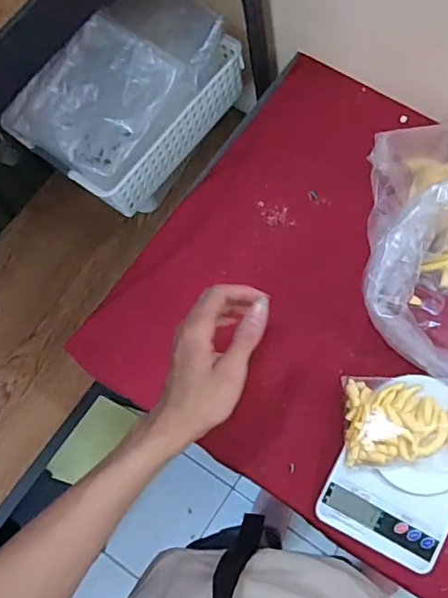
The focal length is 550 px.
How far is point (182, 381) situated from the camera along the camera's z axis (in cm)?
47.0

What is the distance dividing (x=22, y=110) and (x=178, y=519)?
1.049m

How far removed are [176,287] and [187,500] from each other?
0.916 m

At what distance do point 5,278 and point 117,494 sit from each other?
59.1 centimetres

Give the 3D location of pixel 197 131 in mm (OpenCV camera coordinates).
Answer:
(-33, -243, 810)

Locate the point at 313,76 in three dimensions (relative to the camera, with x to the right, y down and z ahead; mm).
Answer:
(122, -295, 721)

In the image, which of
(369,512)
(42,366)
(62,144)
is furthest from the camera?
(42,366)

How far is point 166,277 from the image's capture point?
2.239 feet

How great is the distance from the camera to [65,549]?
0.422m

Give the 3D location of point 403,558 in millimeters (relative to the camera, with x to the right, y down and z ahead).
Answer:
(182, 261, 529)

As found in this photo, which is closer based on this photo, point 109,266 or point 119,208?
point 119,208

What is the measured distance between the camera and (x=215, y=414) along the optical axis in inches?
18.29

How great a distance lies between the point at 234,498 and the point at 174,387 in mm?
1049

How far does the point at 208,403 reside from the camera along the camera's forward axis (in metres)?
0.463

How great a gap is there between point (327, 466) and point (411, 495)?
92 mm

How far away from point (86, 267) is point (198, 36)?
0.398 metres

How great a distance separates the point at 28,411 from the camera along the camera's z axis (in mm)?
875

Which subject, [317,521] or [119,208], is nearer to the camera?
[317,521]

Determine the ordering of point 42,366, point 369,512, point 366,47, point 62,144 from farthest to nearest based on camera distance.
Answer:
point 42,366 > point 62,144 > point 366,47 > point 369,512

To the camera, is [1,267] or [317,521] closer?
[317,521]

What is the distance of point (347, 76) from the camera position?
0.717 m

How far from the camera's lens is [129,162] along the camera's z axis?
29.69 inches

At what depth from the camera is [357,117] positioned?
698mm
